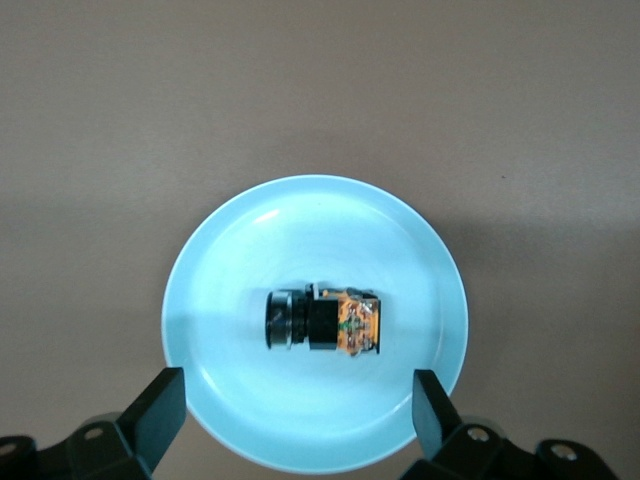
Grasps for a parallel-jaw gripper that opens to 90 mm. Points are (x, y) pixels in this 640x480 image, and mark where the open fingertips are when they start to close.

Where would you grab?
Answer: [[321, 357], [326, 269]]

